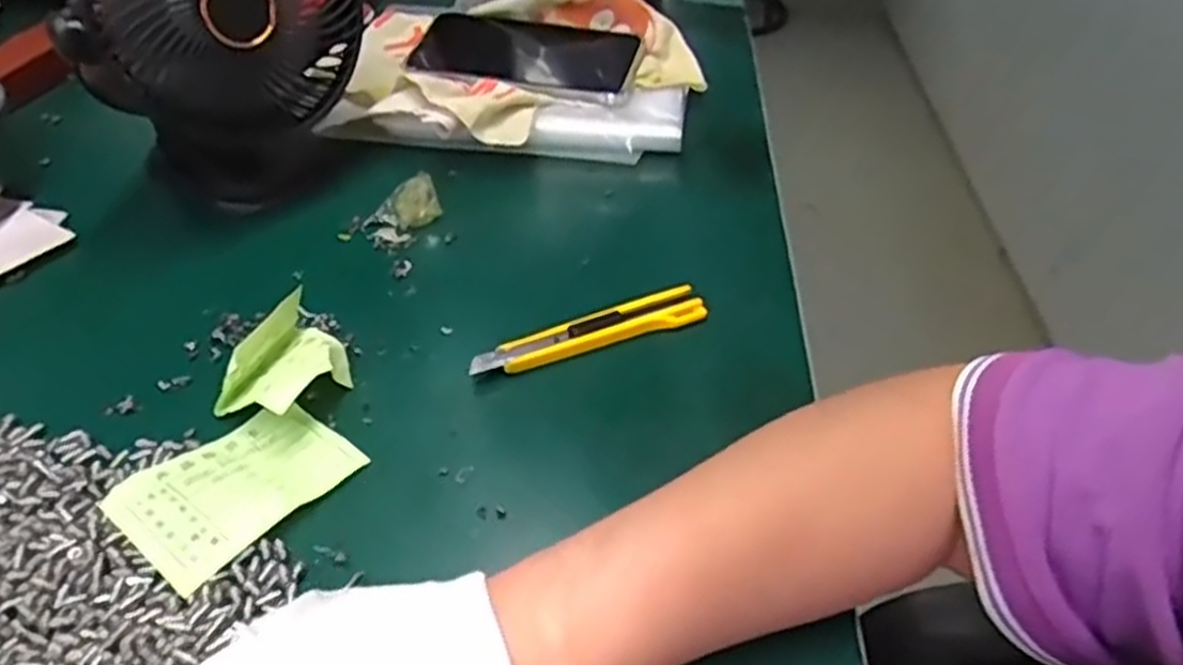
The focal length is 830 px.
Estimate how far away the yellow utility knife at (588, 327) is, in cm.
43.5
